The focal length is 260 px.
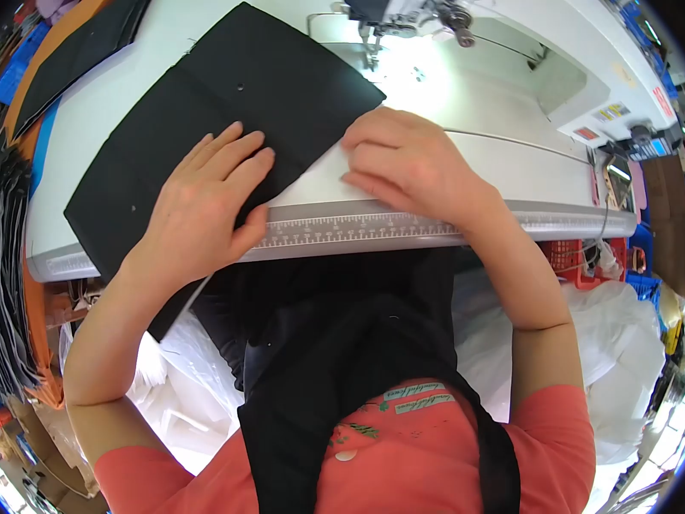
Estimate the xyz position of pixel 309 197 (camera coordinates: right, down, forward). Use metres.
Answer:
(-0.028, -0.052, 0.224)

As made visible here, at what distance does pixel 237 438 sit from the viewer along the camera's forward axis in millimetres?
188

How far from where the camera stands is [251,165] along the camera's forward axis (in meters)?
0.19

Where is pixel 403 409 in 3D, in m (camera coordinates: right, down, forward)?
(0.060, 0.144, 0.216)

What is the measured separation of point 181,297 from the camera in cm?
21.4

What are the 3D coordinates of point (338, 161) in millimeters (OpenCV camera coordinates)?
(-3, -86, 227)

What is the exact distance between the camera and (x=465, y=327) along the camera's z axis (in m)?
0.56

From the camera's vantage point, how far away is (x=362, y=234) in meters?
0.24

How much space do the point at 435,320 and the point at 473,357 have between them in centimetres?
16.0

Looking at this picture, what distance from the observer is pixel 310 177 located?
226mm

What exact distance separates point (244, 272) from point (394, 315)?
27.7cm

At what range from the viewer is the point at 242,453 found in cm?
16.7

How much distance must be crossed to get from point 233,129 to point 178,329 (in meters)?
0.44

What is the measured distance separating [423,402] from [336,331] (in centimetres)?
14.1

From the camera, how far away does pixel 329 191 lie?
22.4cm

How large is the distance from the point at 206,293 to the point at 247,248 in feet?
1.23

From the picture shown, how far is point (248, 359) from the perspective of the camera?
0.41 m
